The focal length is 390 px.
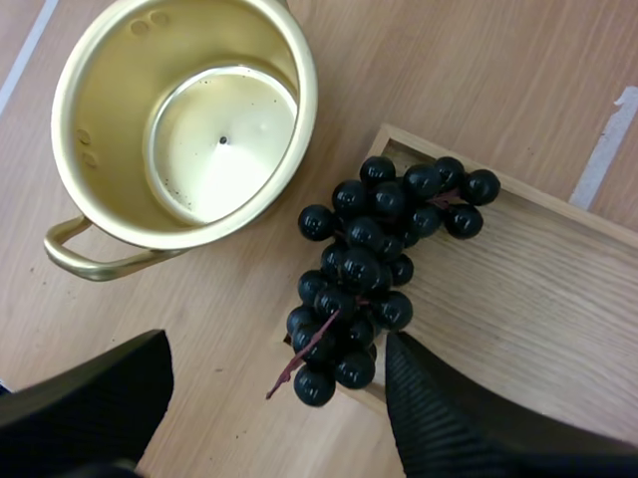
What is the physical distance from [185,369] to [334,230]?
0.517 feet

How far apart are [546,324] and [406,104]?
16.9cm

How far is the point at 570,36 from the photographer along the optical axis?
251 mm

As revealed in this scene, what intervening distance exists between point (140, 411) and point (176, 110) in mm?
254

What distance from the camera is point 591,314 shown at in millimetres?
225

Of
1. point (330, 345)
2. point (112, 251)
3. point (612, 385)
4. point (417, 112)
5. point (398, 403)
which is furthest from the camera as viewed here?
point (112, 251)

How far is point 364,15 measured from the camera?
0.281 m

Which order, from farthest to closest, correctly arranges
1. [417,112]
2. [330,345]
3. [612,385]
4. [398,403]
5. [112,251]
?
[112,251] → [417,112] → [612,385] → [330,345] → [398,403]

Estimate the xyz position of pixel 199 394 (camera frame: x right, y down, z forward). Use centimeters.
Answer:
(-8.7, 10.9, 27.5)

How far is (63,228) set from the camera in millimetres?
213

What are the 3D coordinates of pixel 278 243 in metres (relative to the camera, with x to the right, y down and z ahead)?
(-0.031, 0.000, 0.276)

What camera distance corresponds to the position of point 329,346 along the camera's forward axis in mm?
185

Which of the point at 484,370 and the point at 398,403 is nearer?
the point at 398,403

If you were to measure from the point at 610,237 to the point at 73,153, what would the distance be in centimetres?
32.5

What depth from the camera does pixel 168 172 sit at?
0.295 m

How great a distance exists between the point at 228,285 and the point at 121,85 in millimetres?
157

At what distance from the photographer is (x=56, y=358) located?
11.74 inches

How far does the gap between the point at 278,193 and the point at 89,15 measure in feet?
0.892

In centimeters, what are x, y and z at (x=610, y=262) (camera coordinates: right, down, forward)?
(17.1, 1.1, 22.6)

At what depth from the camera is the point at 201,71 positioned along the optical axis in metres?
0.291

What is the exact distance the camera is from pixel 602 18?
0.815ft

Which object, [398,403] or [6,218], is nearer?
[398,403]

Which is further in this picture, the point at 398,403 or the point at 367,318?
the point at 367,318
